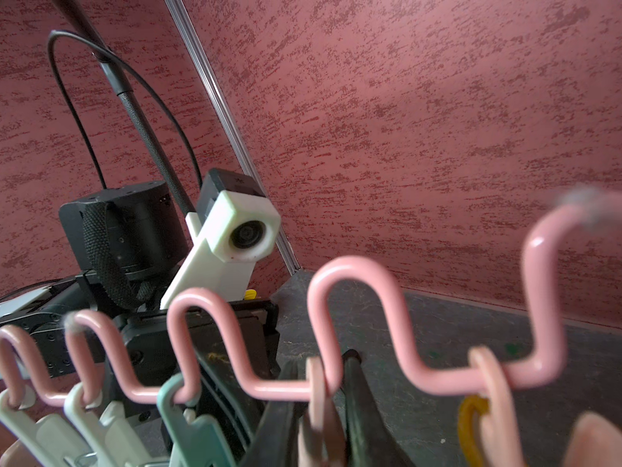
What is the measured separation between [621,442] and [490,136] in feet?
1.470

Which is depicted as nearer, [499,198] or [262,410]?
[262,410]

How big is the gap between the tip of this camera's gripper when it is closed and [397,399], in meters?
0.473

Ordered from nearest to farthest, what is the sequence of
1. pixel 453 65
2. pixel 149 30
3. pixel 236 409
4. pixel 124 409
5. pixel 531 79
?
pixel 236 409 → pixel 124 409 → pixel 531 79 → pixel 453 65 → pixel 149 30

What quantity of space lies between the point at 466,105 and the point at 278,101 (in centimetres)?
46.5

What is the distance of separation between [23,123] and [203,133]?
392mm

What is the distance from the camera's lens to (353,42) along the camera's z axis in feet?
1.616

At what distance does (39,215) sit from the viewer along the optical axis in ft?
2.056

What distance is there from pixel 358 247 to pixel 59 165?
0.776 m

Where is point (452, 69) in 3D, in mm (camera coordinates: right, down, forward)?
(230, -248, 409)

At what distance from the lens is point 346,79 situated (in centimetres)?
54.0

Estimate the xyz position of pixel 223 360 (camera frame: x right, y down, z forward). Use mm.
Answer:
(-45, 61, 138)

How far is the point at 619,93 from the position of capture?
307mm

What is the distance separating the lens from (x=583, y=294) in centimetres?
44.3

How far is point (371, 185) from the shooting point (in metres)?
0.635

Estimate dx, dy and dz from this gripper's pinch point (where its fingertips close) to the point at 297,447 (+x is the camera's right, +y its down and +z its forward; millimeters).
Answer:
(-9, 8, -20)

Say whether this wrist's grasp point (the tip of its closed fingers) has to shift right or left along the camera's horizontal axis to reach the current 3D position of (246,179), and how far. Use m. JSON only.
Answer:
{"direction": "left", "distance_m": 0.045}

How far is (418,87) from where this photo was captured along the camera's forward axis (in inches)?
17.96

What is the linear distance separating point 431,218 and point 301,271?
586 millimetres

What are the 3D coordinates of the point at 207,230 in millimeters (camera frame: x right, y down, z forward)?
(-55, -2, 143)

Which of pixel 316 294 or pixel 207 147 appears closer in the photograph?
pixel 316 294

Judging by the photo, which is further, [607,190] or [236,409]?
[607,190]

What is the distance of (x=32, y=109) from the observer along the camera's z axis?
2.005 ft

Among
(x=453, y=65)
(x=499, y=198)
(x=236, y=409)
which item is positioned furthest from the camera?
(x=499, y=198)

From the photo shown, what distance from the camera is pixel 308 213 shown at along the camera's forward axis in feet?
2.863

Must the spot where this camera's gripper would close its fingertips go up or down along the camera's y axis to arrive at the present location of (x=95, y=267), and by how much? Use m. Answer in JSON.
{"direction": "up", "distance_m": 0.027}

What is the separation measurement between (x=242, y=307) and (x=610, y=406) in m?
0.523
